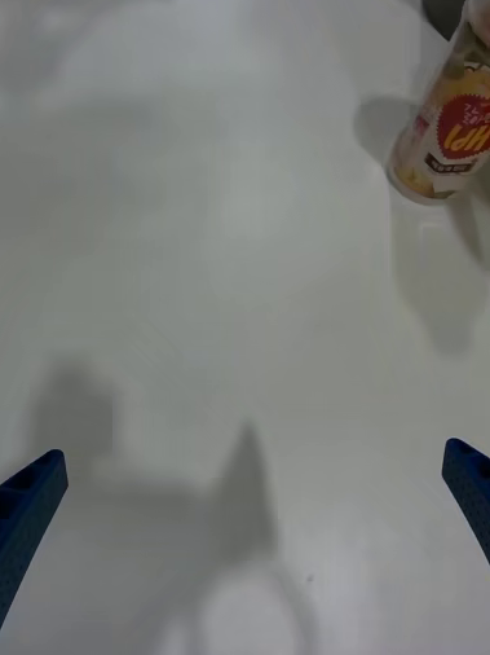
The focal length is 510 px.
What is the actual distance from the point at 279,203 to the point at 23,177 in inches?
7.38

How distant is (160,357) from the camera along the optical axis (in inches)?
12.98

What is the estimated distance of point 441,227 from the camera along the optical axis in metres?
0.391

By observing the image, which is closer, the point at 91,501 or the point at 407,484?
the point at 91,501

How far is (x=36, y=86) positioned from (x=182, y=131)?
121 mm

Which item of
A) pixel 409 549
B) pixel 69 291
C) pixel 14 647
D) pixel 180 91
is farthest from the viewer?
pixel 180 91

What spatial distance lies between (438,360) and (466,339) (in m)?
0.028

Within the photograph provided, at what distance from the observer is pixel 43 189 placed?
1.191 feet

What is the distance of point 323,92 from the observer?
426 millimetres

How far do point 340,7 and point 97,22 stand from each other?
0.730 feet

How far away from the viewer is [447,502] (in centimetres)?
32.2

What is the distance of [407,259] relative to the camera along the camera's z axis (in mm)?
379

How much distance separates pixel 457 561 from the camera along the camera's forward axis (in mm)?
310

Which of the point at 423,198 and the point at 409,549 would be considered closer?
the point at 409,549

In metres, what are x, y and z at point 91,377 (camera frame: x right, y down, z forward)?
(-0.096, 0.031, 0.320)

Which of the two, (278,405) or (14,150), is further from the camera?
(14,150)

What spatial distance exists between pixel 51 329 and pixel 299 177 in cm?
21.4

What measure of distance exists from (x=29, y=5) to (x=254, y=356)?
0.359 meters

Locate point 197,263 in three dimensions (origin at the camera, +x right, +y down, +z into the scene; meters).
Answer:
(-0.033, -0.045, 0.356)

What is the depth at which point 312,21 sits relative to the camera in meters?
0.454

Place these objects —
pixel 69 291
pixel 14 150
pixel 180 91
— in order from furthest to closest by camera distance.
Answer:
1. pixel 180 91
2. pixel 14 150
3. pixel 69 291

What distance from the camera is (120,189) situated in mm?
370

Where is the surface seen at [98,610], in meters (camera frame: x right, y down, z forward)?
(-0.079, 0.152, 0.276)
